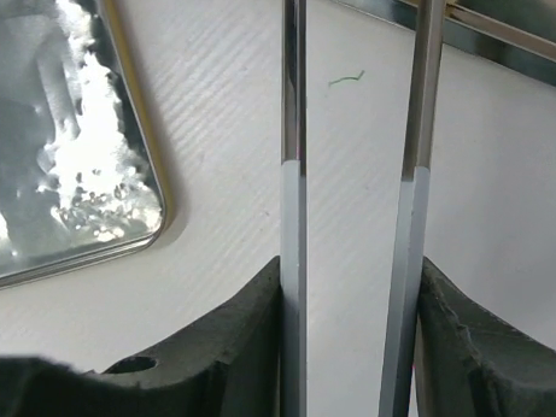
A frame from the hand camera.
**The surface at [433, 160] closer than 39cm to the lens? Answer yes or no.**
Yes

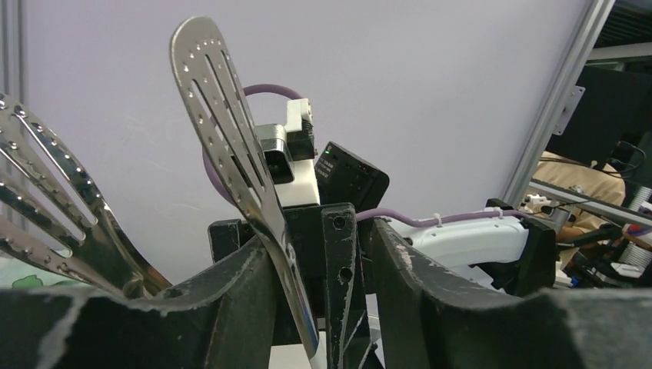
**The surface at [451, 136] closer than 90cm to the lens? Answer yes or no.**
Yes

